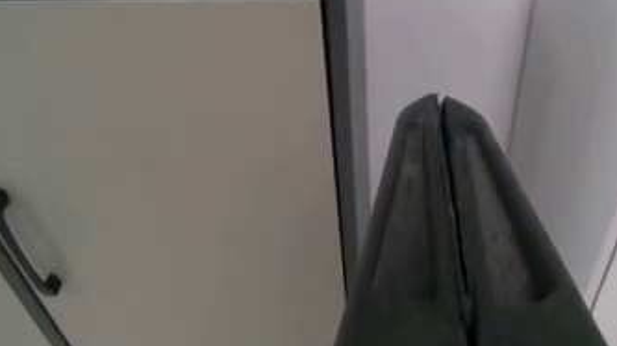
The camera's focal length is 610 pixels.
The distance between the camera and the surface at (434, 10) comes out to 0.563 metres.
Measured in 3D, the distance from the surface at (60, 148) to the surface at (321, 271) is 0.177 metres.
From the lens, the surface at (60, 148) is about 0.362 metres away.
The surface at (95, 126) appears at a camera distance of 0.351 metres.
